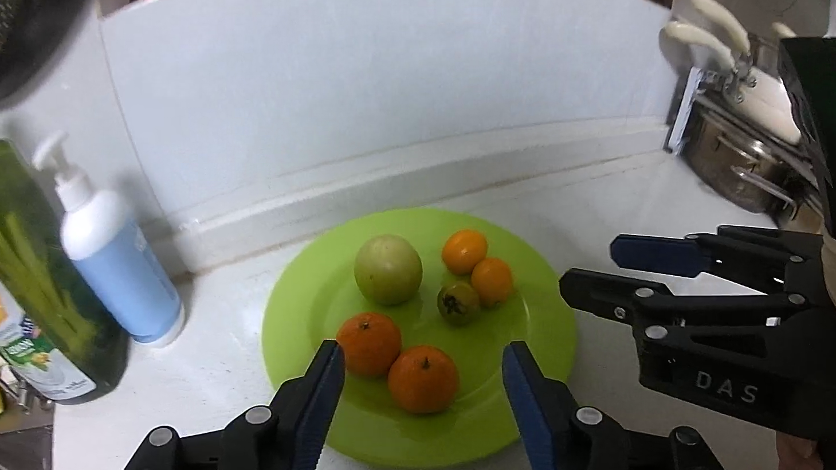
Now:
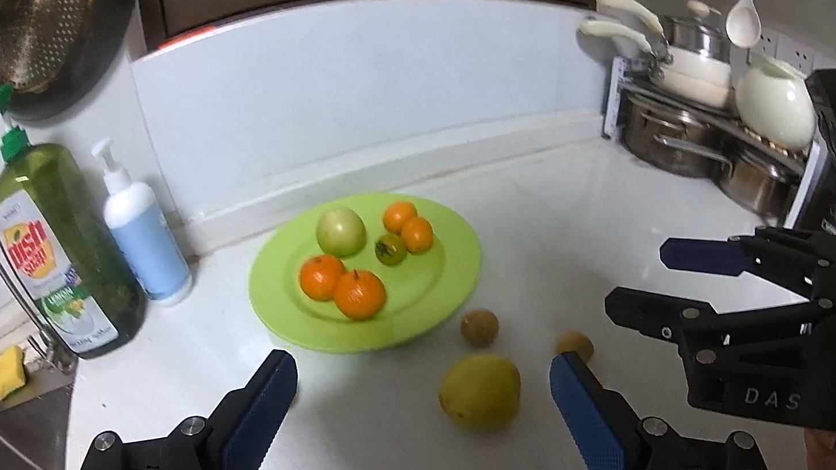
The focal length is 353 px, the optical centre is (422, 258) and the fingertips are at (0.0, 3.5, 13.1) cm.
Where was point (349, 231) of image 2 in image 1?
[401, 273]
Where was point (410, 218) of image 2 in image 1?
[483, 256]
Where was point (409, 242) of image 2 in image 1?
[483, 293]
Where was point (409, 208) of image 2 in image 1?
[479, 241]
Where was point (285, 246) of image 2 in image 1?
[310, 274]
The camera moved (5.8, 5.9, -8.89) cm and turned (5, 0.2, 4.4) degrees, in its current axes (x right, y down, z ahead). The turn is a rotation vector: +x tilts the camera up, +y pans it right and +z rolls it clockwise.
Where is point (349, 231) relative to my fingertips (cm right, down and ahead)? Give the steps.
Same point in image 1: (401, 273)
Lens distortion: small
Without the rotation = (401, 273) rotated by (-5, -0.2, -4.4) degrees = (402, 306)
Shift in y = 306 - 231 = 75 px
Pixels from centre = 306 - 258 = 48 px
Depth = (focal length * move down - pixels from centre * move ahead) / shift = (353 * 5.9 - 48 * (-8.89)) / 75 = (2082.7 - (-426.72)) / 75 = 2509.42 / 75 = 33.5 cm
Right of the camera ~ -7.1 cm
Down from the camera ~ -2.6 cm
Offset = (right, down, depth) - fingertips = (-7.1, -2.6, 33.5) - (0.0, 3.5, 13.1) = (-7.1, -6.1, 20.4) cm
Between the fingers? no
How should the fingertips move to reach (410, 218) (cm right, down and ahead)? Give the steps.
Same point in image 1: (483, 256)
Lens distortion: small
Without the rotation = (483, 256) rotated by (-5, -0.2, -4.4) degrees = (483, 282)
Shift in x = 483 - 410 = 73 px
Pixels from centre = 483 - 422 = 61 px
Depth = (focal length * move right - pixels from centre * move ahead) / shift = (353 * 5.8 - 61 * (-8.89)) / 73 = (2047.4 - (-542.29)) / 73 = 2589.69 / 73 = 35.5 cm
Right of the camera = (x - centre x) * depth / focal length = (410 - 422) * 35.5 / 353 = -1.2 cm
Down from the camera = (y - centre y) * depth / focal length = (218 - 258) * 35.5 / 353 = -4.0 cm
Offset = (right, down, depth) - fingertips = (-1.2, -4.0, 35.5) - (0.0, 3.5, 13.1) = (-1.2, -7.5, 22.4) cm
Between the fingers? no
